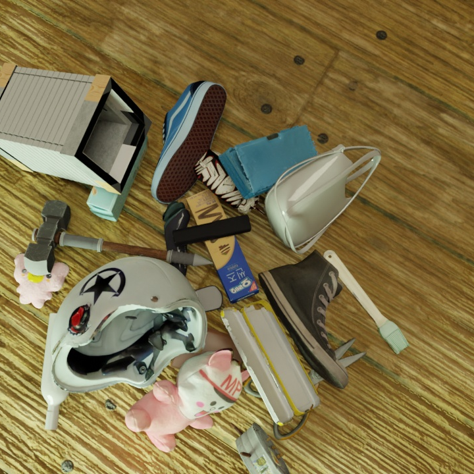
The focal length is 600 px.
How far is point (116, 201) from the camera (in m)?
1.087
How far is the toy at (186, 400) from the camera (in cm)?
100.4
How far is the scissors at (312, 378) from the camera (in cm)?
104.9
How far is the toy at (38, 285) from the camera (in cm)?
108.7
